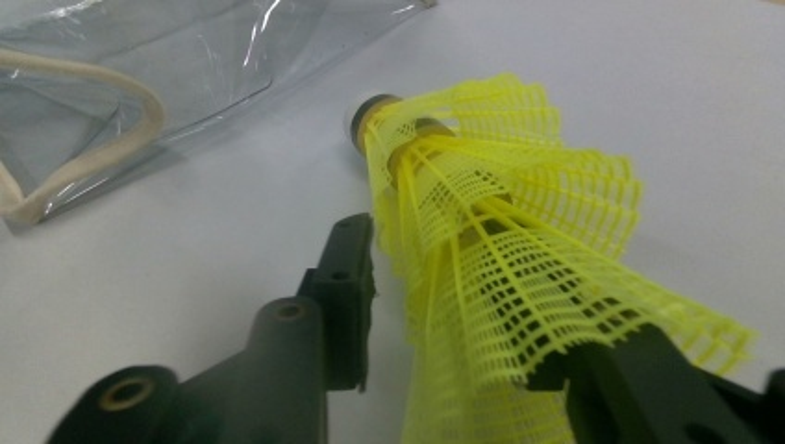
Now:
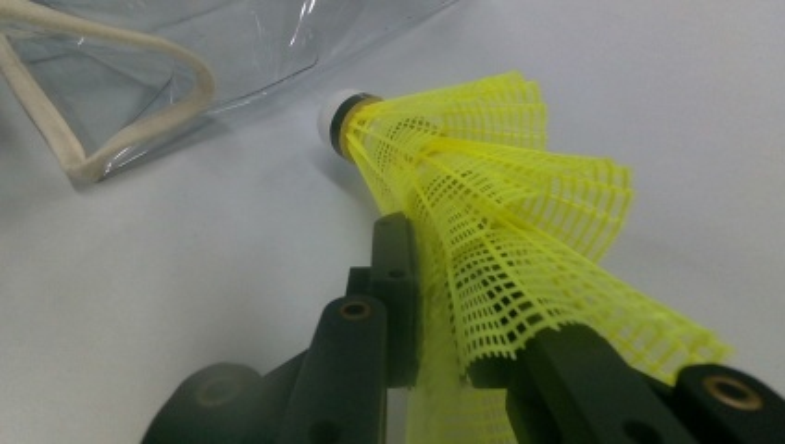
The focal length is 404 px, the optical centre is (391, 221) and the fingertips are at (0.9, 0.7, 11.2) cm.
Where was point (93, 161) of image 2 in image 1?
[31, 201]
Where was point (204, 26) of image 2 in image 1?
[151, 54]
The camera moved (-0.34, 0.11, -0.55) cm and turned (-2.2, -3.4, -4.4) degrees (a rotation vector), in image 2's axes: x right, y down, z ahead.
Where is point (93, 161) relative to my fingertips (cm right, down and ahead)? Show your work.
In image 1: (31, 201)
Lens distortion: small
Corrected for the turn = (31, 201) rotated by (2.2, 3.4, 4.4) degrees = (74, 161)
Shift in x = 74 - 93 = -19 px
Pixels from centre = 74 - 391 = -317 px
Depth = (focal length * move right - pixels from centre * move ahead) / shift = (404 * (-0.34) - (-317) * (-0.55)) / (-19) = (-137.36 - 174.35) / (-19) = -311.71 / (-19) = 16.4 cm
Right of the camera: about -12.3 cm
Down from the camera: about -2.4 cm
Offset = (right, down, depth) - fingertips = (-12.3, -2.4, 16.4) - (0.9, 0.7, 11.2) = (-13.2, -3.1, 5.2) cm
Between the fingers? no
